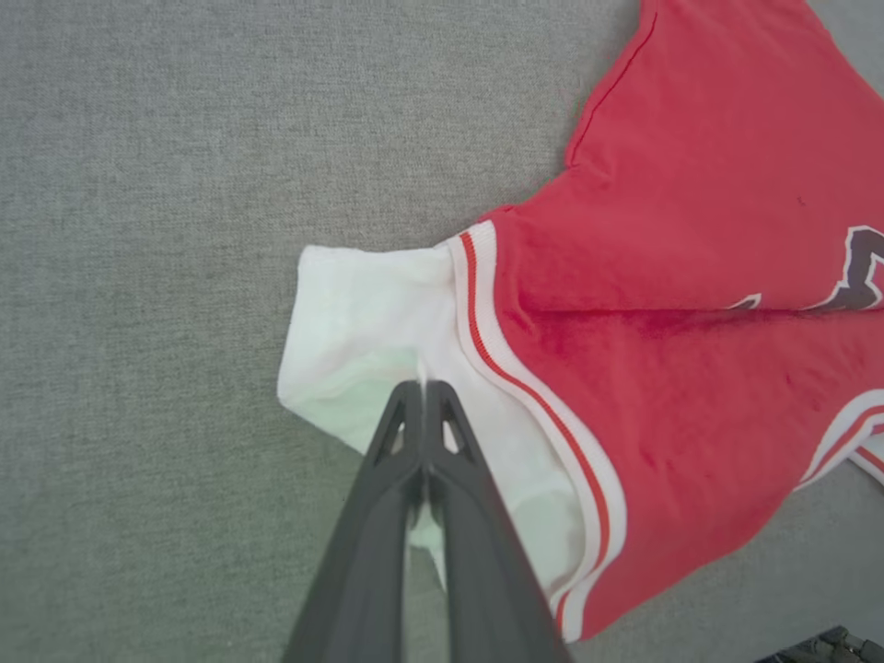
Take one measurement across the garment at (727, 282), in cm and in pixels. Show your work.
Actual size ≈ 20.5 cm
Opposite edges: (626, 48), (814, 480)
Apparent size = sqrt((814 - 626)^2 + (480 - 48)^2) = 471 px
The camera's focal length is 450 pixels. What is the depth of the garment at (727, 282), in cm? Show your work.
Depth = focal length * actual size / apparent size = 450 * 20.5 / 471 = 19.6 cm
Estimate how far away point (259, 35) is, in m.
0.18
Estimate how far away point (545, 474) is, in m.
0.14
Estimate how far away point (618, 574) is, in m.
0.15
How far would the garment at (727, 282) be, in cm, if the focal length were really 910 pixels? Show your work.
Depth = focal length * actual size / apparent size = 910 * 20.5 / 471 = 39.6 cm
